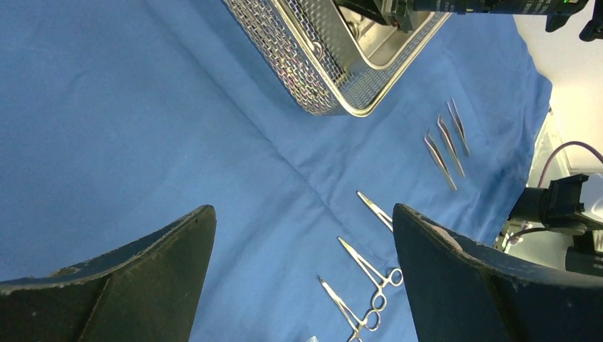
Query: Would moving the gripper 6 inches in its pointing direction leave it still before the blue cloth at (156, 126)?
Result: No
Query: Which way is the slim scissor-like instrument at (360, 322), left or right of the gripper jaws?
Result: Right
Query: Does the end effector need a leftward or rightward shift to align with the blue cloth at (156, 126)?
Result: Left
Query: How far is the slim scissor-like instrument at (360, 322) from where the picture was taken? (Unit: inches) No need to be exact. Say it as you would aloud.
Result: Fourteen inches
